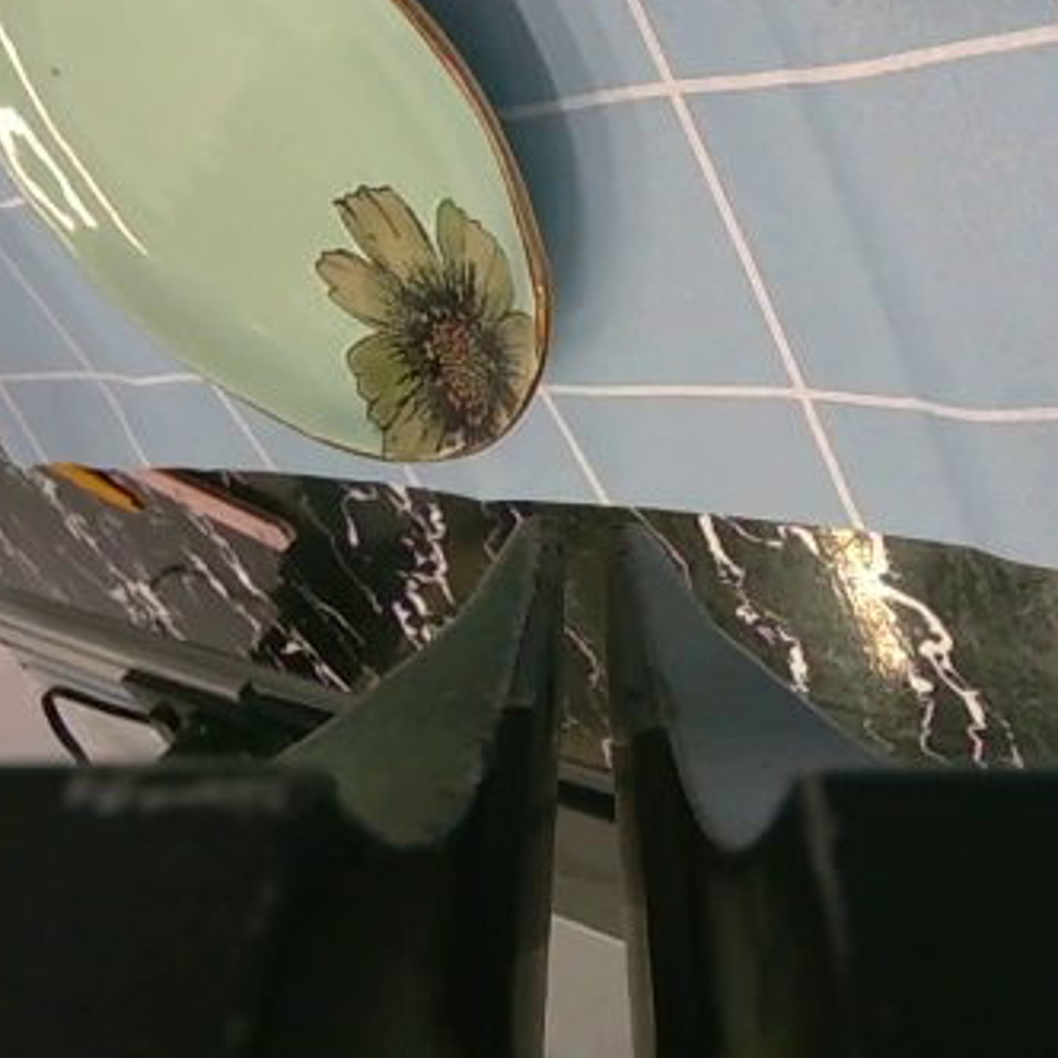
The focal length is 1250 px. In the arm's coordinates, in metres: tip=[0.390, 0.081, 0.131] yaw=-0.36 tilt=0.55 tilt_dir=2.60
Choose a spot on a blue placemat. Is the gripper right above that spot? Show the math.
Blue placemat: at (1024, 23)
Spot straight below the gripper: (928, 76)
Error right in the image ≈ 0.015 m
Error up in the image ≈ 0.015 m
Image right, in the arm's axes = (cos(yaw), sin(yaw)) = (cos(-0.36), sin(-0.36)) = (0.936, -0.352)
Image up, in the arm's axes = (-sin(yaw), cos(yaw)) = (0.352, 0.936)
Move = error right × image right + error up × image up = 0.015 × (0.936, -0.352) + 0.015 × (0.352, 0.936) = (0.019, 0.009) m
New position = tip + move = (0.390, 0.081) + (0.019, 0.009) = (0.409, 0.090) m
Length of the move = √(0.019² + 0.009²) = 0.021 m
Lined up (within 0.02 m)? 0.021 ≥ 0.02, so no
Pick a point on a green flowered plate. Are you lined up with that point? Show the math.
Green flowered plate: at (211, 90)
Spot straight below the gripper: (928, 76)
Error right in the image ≈ -0.181 m
Error up in the image ≈ -0.055 m
Image right, in the arm's axes = (cos(yaw), sin(yaw)) = (cos(-0.36), sin(-0.36)) = (0.936, -0.352)
Image up, in the arm's axes = (-sin(yaw), cos(yaw)) = (0.352, 0.936)
Move = error right × image right + error up × image up = -0.181 × (0.936, -0.352) + (-0.055) × (0.352, 0.936) = (-0.189, 0.012) m
New position = tip + move = (0.390, 0.081) + (-0.189, 0.012) = (0.201, 0.093) m
Length of the move = √((-0.189)² + 0.012²) = 0.189 m
Lined up (within 0.02 m)? 0.189 ≥ 0.02, so no
